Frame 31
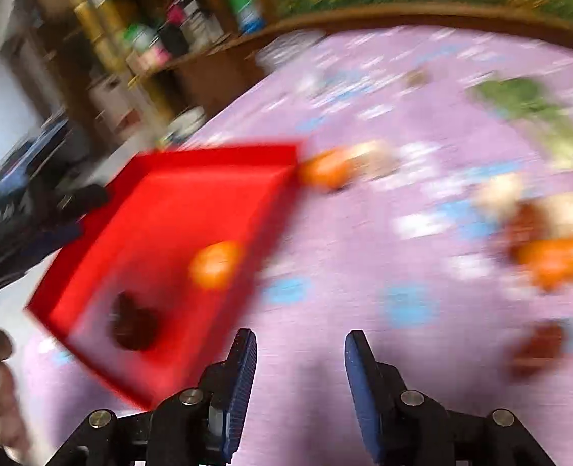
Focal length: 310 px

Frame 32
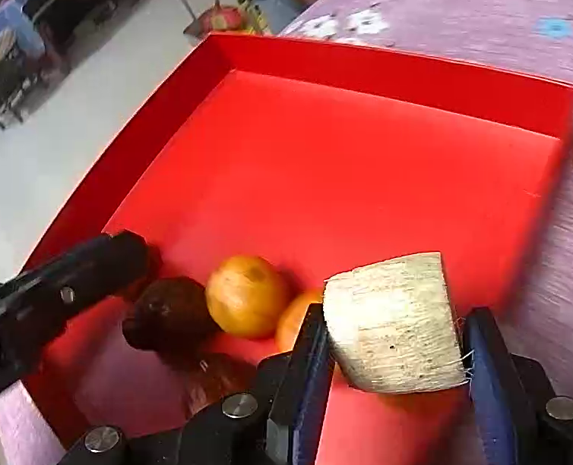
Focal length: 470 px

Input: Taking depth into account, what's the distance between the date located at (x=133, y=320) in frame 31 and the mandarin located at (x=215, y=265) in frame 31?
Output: 7.2 cm
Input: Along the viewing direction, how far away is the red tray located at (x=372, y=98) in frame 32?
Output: 23.7 cm
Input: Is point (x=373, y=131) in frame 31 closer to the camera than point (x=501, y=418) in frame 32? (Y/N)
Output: N
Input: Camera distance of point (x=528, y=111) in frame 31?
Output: 23.9 cm
